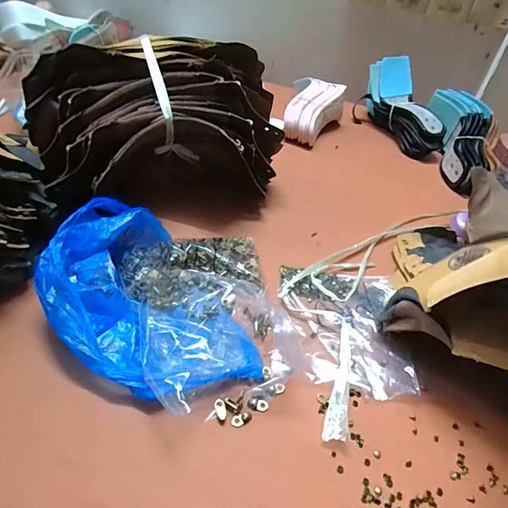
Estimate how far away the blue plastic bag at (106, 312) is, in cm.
36.9
